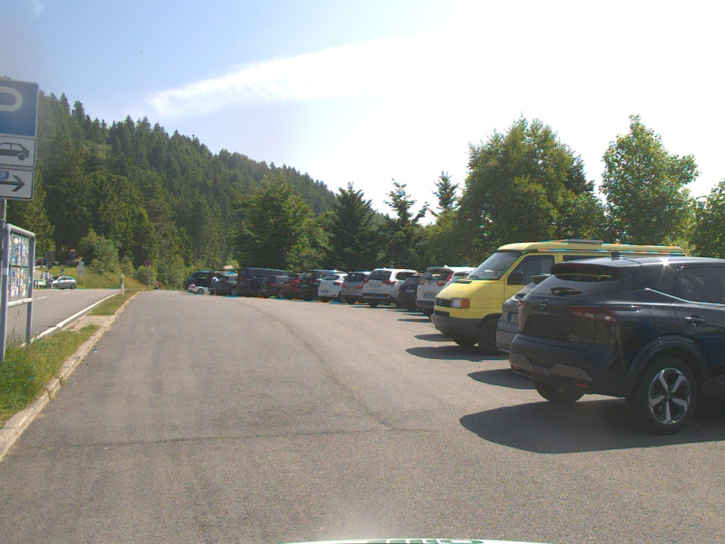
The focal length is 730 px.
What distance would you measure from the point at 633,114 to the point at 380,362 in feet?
88.4

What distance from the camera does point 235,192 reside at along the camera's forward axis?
69405 millimetres

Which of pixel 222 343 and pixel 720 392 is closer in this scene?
pixel 720 392

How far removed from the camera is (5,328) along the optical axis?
18207 millimetres

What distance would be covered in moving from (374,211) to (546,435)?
4749 centimetres

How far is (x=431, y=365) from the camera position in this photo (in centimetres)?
1119

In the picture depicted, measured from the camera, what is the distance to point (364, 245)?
52637mm

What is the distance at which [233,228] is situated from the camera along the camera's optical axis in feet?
229

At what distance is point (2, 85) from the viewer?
809cm

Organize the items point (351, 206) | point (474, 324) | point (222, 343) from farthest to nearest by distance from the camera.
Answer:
point (351, 206)
point (222, 343)
point (474, 324)

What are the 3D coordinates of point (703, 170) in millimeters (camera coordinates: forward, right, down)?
(31962, 15101, -4288)

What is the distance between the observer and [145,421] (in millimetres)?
7143

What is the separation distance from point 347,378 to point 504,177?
26458mm

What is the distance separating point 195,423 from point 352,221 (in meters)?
46.6

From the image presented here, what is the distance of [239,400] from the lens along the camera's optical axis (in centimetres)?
838

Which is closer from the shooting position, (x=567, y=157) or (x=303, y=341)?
(x=303, y=341)

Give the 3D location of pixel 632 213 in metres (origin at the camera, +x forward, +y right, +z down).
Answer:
(31.82, 11.89, -2.46)

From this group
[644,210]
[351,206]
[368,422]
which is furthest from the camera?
[351,206]

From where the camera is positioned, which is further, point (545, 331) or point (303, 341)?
point (303, 341)

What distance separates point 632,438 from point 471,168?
29802 millimetres

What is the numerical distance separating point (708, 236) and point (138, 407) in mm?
16793

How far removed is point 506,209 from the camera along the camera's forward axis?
33810 millimetres

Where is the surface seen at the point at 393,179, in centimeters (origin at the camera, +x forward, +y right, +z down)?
(5410, 232, -655)
